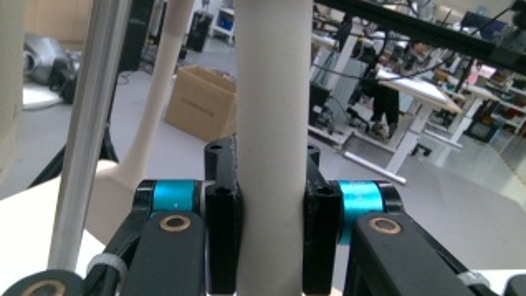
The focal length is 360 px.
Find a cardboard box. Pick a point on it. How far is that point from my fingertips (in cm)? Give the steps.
Where the fingertips would meet: at (255, 177), depth ≈ 11.4 cm
Cardboard box: at (202, 103), depth ≈ 216.1 cm
Forward = object depth - fingertip depth = 216.1 - 11.4 = 204.7 cm
Right of the fingertips ≈ -14.4 cm
Down from the fingertips ≈ -31.0 cm
Straight-line distance = √(forward² + right² + down²) = √(204.7² + (-14.4)² + (-31.0)²) = 207.5 cm
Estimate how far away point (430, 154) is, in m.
4.139
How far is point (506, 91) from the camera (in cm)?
481.6
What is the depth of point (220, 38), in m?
4.922
